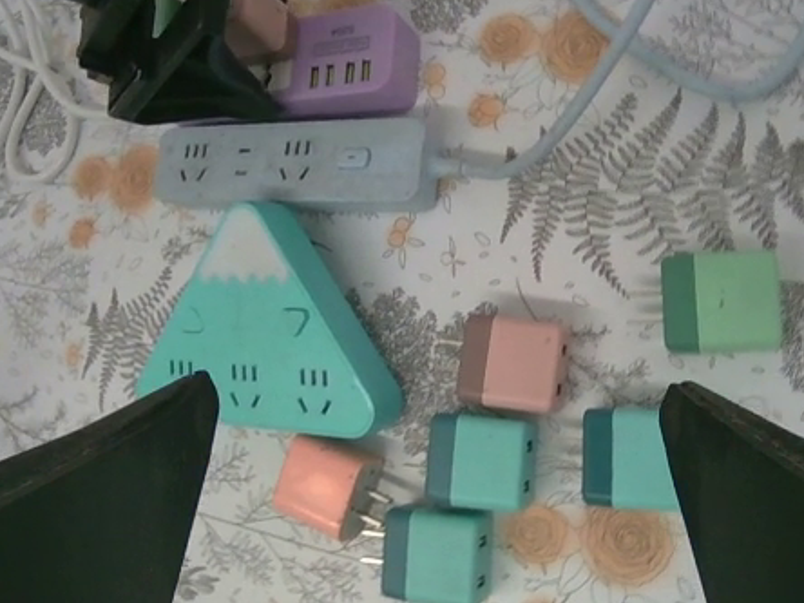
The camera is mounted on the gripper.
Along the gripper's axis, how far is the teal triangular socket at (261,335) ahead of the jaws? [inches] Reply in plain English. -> That'd be 5.4 inches.
